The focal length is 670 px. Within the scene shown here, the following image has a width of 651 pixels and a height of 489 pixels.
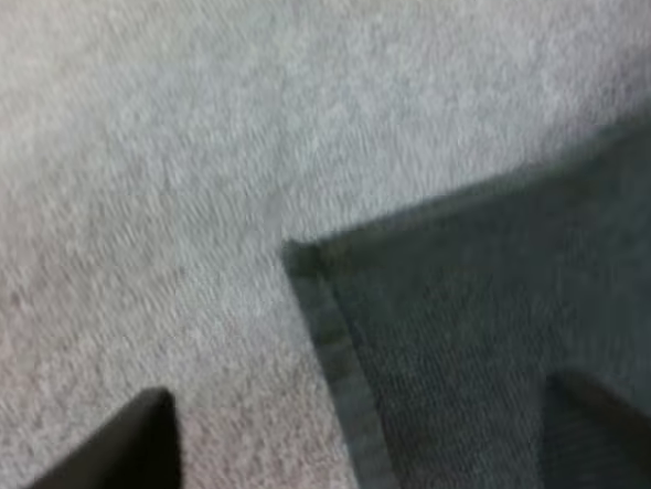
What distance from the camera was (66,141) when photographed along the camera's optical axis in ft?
0.638

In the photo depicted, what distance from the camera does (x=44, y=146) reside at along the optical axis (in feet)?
0.635

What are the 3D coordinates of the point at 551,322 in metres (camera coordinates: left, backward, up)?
(-0.065, -0.193, -0.023)

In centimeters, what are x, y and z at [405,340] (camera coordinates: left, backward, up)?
(-2.3, -18.9, -2.7)

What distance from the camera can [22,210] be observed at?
0.189 meters

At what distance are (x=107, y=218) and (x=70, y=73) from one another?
1.79 inches

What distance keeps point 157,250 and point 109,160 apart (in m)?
0.030

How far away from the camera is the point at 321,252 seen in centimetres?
19.3

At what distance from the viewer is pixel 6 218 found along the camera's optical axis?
0.188m

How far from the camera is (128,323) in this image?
183 millimetres

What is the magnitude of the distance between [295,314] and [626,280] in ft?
0.320

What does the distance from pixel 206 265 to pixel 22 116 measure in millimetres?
68

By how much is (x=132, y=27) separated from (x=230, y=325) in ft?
0.310

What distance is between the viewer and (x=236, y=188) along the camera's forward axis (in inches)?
7.67

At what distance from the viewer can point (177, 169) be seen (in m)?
0.195

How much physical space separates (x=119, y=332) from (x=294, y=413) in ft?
0.171

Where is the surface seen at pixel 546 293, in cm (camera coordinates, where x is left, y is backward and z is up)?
(-6.4, -19.5, -1.4)

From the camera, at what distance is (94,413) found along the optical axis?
17.7 centimetres
